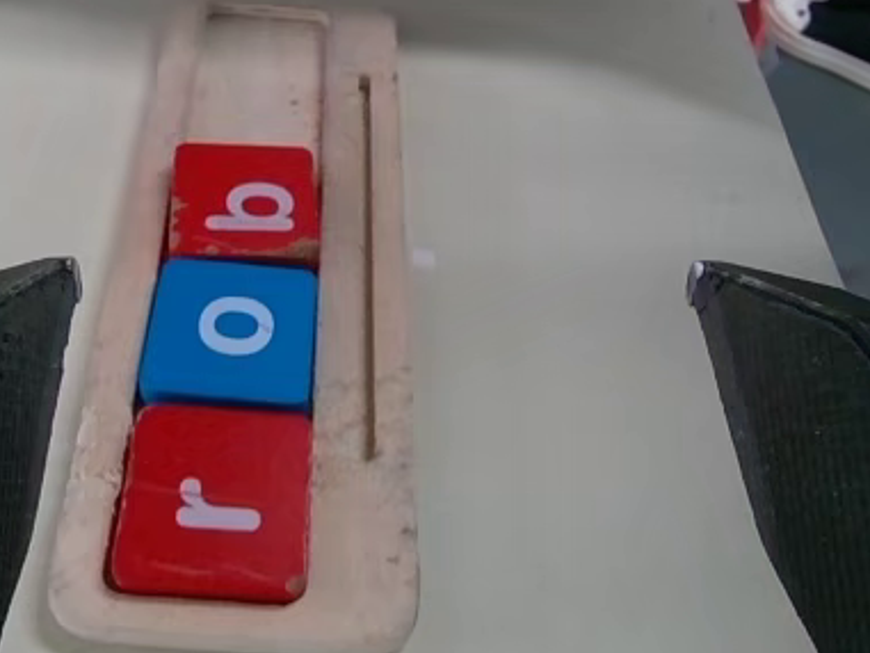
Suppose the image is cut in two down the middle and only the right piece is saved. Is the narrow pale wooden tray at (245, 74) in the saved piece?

No.

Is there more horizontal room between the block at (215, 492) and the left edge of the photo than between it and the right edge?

No.

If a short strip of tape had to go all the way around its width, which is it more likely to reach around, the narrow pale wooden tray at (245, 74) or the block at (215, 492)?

The block.

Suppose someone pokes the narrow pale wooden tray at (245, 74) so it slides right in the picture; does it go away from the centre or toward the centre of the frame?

Toward the centre.

